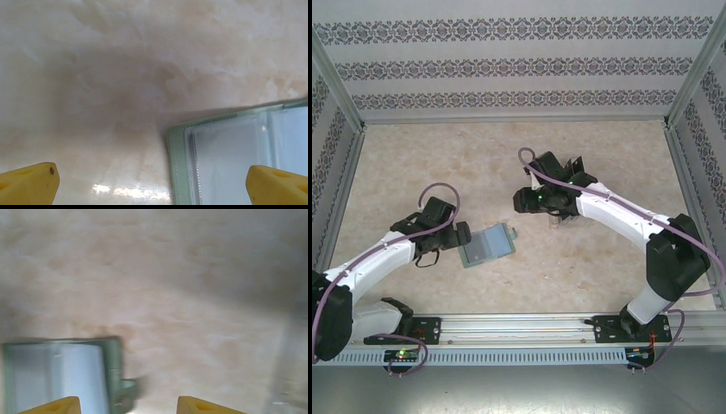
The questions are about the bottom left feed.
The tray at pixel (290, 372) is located 0.153m from the end effector's fingertips.
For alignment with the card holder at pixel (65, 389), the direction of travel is left.
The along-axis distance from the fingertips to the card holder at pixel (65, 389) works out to 0.121m.
